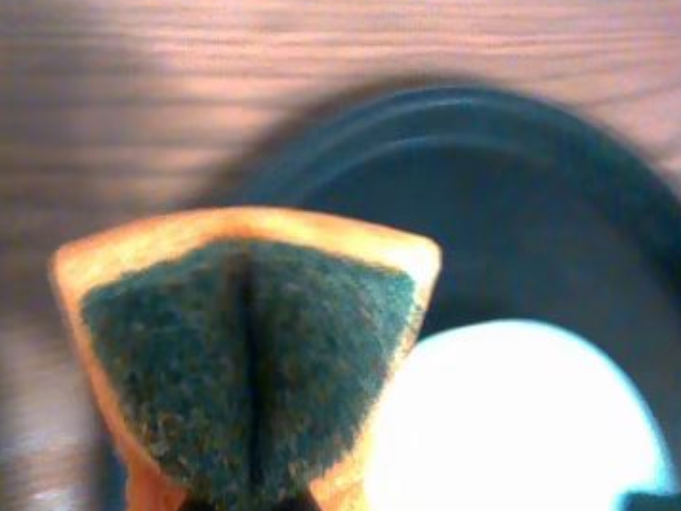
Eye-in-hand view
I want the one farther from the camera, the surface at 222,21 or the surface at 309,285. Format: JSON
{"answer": "surface at 222,21"}

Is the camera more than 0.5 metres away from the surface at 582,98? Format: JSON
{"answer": false}

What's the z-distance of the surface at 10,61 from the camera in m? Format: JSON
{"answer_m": 0.201}

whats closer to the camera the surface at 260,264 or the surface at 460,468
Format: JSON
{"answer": "surface at 260,264"}

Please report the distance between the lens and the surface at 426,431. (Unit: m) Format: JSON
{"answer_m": 0.252}

